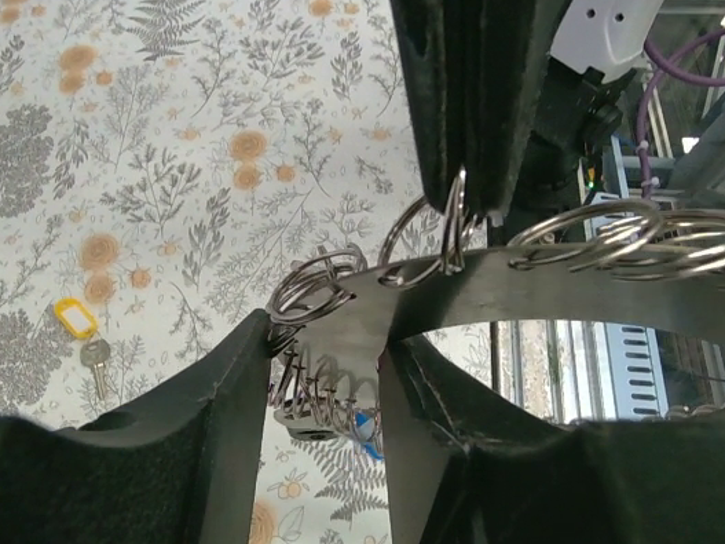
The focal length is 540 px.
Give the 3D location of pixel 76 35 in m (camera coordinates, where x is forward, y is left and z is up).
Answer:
(0.635, 0.356, 0.294)

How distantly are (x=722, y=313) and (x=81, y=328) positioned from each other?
481mm

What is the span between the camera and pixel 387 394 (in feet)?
0.412

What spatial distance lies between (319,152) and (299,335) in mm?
446

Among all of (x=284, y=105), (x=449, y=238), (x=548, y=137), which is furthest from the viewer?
(x=284, y=105)

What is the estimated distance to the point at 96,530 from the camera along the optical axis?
4.8cm

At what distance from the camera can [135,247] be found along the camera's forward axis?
50.0 cm

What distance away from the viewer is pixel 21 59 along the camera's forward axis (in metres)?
0.619

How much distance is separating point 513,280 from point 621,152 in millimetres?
518

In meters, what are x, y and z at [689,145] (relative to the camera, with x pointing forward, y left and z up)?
(1.082, -0.652, 0.253)

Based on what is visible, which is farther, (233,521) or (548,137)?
(548,137)

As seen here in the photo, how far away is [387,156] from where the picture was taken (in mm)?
542

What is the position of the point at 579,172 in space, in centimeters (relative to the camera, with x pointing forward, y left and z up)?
(51.8, -20.8, 9.5)

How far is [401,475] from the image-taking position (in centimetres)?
10.7

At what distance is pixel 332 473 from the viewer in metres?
0.411

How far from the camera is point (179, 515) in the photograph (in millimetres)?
63

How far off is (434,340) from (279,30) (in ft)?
1.371

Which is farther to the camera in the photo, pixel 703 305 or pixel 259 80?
pixel 259 80

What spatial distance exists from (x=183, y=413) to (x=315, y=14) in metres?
0.653

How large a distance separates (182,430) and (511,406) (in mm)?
49

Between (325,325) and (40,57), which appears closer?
(325,325)

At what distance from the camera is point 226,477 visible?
0.088 metres

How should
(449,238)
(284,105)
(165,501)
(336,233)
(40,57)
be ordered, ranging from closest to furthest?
(165,501) → (449,238) → (336,233) → (284,105) → (40,57)
